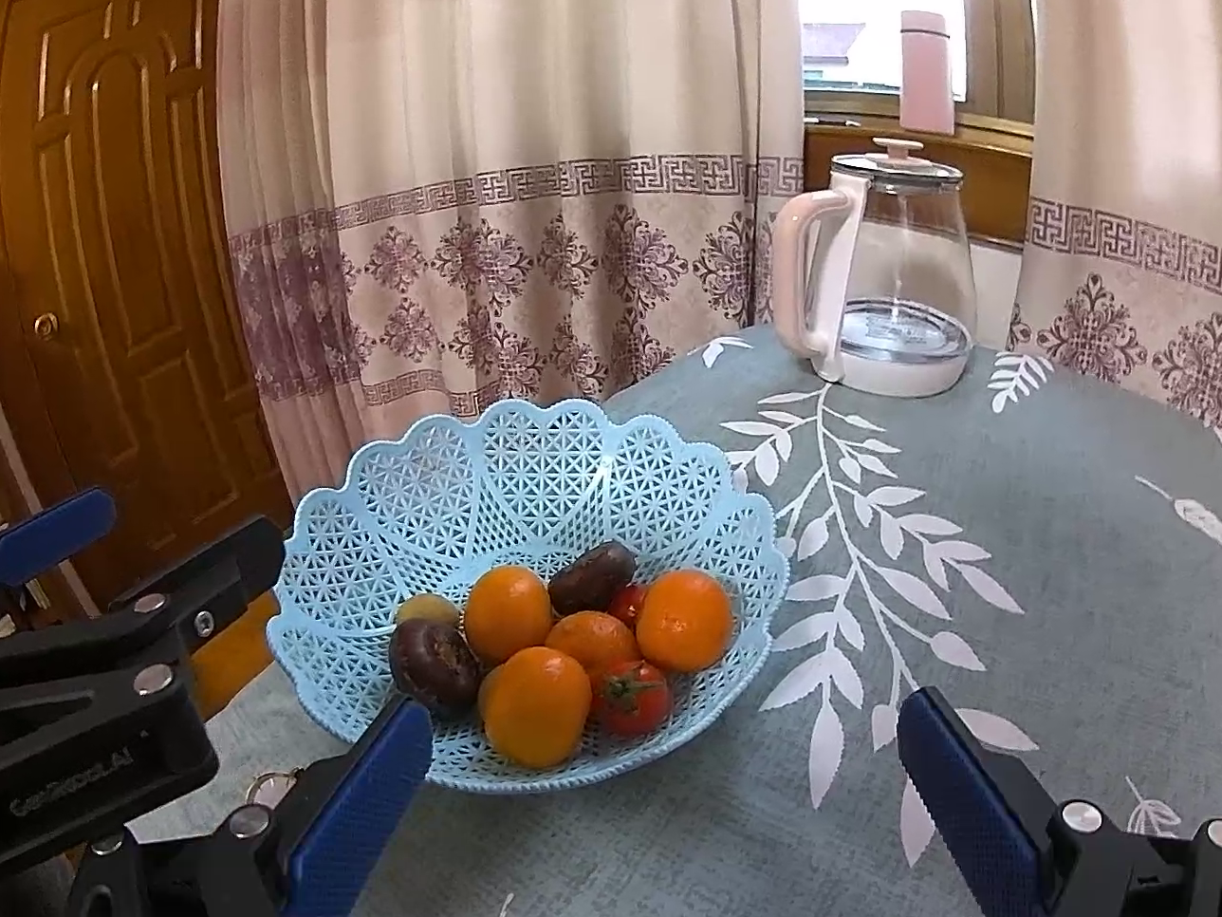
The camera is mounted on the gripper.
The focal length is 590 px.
To end up at the light blue lattice basket at column 529, row 483, should the pink bottle be nudged left or right? Format: JSON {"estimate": "left"}
Which way must the pink bottle move to reach the red tomato at column 630, row 706, left or right? Format: JSON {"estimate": "left"}
The pink handle doesn't move. Which way, right or left, does the light blue lattice basket at column 529, row 483 need to travel in the image to reach it? Format: JSON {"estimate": "right"}
Hey, can you tell me whether the pink bottle is closer to the camera or farther from it than the light blue lattice basket at column 529, row 483? Format: JSON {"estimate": "farther"}
From the light blue lattice basket at column 529, row 483, which vertical direction in the image leads to the pink handle? Say up or down. Format: JSON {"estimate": "up"}
When the pink bottle is moved over to the red tomato at column 630, row 706, does it end up farther from the camera or closer to it? Format: JSON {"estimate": "closer"}
